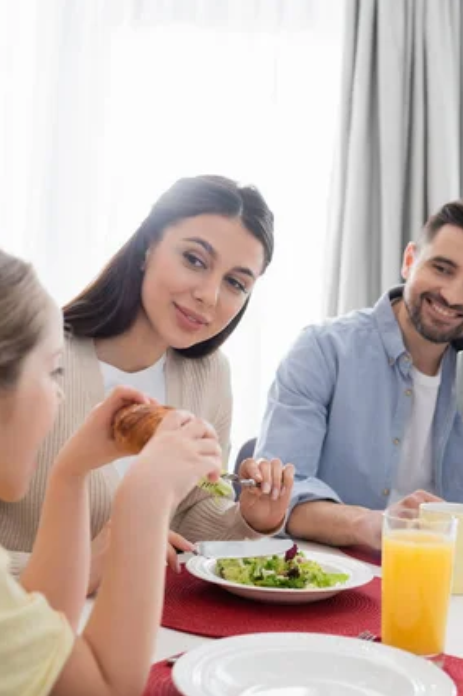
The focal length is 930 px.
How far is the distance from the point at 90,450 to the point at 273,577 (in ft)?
1.08

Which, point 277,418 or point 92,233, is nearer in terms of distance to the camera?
point 277,418

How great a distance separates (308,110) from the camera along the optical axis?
3.42 m

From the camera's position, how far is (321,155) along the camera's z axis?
3.42m

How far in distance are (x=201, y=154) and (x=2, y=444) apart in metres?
2.62

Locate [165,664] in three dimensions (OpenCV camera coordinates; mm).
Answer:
(-66, 317, 938)

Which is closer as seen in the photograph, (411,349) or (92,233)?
(411,349)

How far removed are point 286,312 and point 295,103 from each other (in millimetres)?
777

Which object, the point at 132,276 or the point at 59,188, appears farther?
the point at 59,188

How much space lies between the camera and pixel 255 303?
336cm

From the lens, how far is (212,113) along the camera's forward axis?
3413mm

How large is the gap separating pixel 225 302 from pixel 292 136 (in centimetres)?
182

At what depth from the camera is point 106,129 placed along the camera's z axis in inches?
134

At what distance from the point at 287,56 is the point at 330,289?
89cm

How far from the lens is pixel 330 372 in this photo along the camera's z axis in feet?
7.06

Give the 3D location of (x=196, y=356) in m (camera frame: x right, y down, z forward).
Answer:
(-0.07, 0.02, 1.84)

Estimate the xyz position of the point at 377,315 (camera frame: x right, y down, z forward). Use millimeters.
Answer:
(357, -80, 2254)

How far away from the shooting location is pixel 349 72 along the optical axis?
3.27m

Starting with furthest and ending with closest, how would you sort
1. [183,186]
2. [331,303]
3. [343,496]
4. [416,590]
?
[331,303]
[343,496]
[183,186]
[416,590]

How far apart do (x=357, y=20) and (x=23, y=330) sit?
107 inches

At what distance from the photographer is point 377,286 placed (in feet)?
10.9

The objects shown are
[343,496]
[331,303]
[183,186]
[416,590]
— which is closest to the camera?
[416,590]

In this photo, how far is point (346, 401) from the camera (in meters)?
2.14
